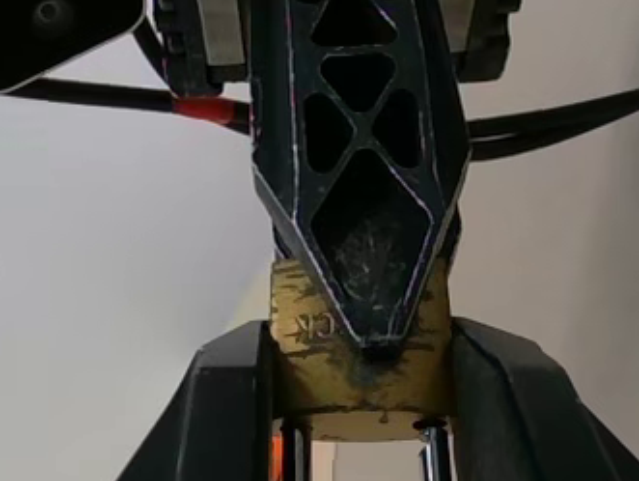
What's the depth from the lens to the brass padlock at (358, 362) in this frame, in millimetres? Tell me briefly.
Around 88 millimeters.
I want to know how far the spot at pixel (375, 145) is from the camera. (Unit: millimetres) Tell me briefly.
92 millimeters from the camera.
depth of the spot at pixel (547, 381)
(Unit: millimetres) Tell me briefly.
Looks like 76 millimeters.
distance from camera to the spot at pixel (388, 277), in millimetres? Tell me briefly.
Depth: 89 millimeters.
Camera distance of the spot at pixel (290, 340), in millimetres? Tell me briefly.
Close to 89 millimeters.
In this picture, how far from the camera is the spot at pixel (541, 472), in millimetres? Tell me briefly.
Depth: 65 millimeters.
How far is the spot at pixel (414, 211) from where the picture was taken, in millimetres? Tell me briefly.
Roughly 92 millimeters.
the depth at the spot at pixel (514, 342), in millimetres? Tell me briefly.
Looks like 87 millimeters.
